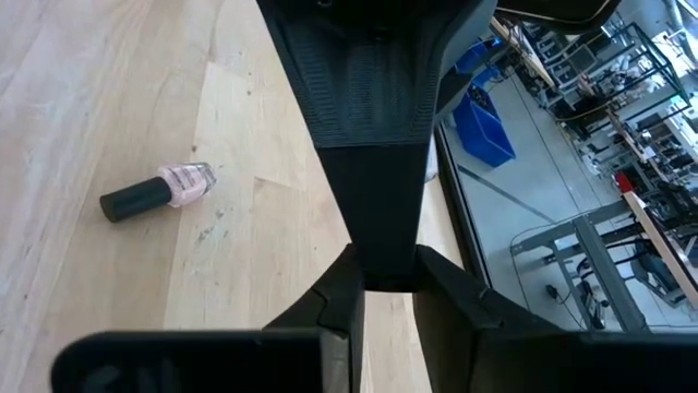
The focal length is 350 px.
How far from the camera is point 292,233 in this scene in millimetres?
256

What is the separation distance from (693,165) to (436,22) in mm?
5508

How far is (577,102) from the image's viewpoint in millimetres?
4851

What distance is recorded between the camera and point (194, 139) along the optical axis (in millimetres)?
239

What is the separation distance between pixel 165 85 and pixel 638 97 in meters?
5.629

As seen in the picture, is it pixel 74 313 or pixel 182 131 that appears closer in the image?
pixel 74 313

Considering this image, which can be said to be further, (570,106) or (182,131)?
(570,106)

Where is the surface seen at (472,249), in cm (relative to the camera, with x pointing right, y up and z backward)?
(13.7, -5.8, -39.1)

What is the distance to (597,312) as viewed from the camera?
2.368 meters

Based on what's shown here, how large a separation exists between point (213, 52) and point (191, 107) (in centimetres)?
6.8

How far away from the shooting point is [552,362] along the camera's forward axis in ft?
0.128

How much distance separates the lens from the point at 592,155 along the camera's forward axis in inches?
187.97

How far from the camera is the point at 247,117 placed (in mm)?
280

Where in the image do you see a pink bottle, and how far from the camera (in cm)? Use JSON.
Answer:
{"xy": [165, 189], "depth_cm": 19.3}

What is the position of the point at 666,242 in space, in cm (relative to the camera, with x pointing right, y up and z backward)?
(171.0, -24.5, -186.9)

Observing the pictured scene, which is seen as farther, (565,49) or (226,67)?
(565,49)

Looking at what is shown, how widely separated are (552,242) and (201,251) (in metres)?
2.770

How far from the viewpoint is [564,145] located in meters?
5.037
